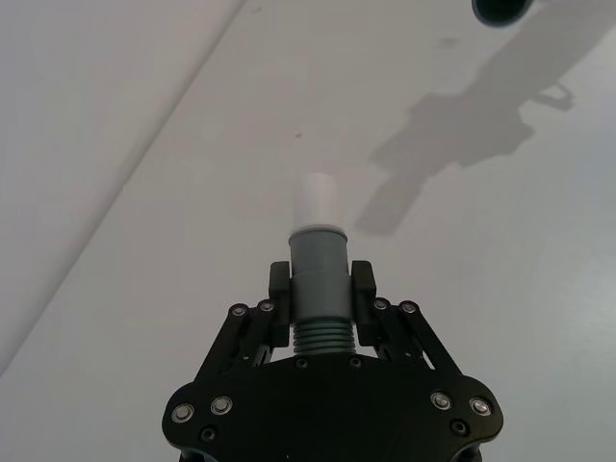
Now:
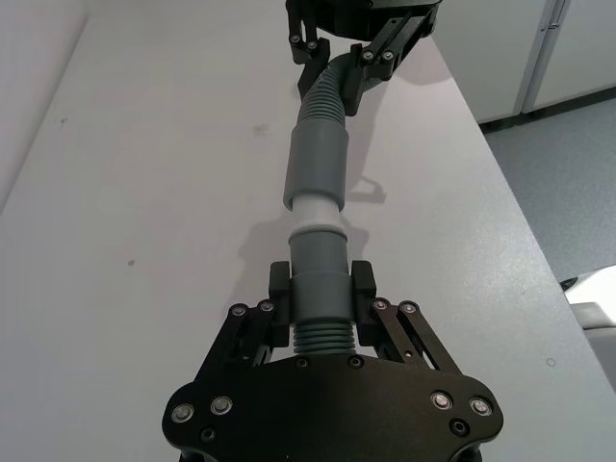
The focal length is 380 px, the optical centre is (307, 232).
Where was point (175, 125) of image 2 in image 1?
[364, 28]
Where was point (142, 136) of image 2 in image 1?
[331, 34]
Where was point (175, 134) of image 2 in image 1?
[363, 36]
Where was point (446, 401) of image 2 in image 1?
on the gripper
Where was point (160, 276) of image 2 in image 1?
[326, 155]
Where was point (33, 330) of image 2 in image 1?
[215, 172]
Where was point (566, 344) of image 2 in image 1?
out of view
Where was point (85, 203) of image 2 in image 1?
[270, 83]
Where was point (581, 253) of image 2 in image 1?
out of view
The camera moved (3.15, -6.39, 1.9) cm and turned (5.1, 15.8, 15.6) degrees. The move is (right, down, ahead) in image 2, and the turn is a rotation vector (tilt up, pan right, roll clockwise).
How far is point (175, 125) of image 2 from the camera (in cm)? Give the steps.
In image 1: (364, 28)
Lens distortion: small
Corrected for the turn = (364, 28) rotated by (-5.1, -15.8, -15.6) degrees = (208, 73)
Parallax in y = 73 - 125 = -52 px
Pixels from centre = 73 - 232 = -159 px
Depth = (focal length * move down - pixels from centre * move ahead) / parallax = (380 * (-6.39) - (-159) * 1.9) / (-52) = (-2428.2 - (-302.1)) / (-52) = -2126.1 / (-52) = 40.9 cm
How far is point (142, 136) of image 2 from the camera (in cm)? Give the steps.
In image 1: (331, 34)
Lens distortion: small
Corrected for the turn = (331, 34) rotated by (-5.1, -15.8, -15.6) degrees = (177, 83)
Parallax in y = 83 - 136 = -53 px
Pixels from centre = 83 - 232 = -149 px
Depth = (focal length * move down - pixels from centre * move ahead) / parallax = (380 * (-6.39) - (-149) * 1.9) / (-53) = (-2428.2 - (-283.1)) / (-53) = -2145.1 / (-53) = 40.5 cm
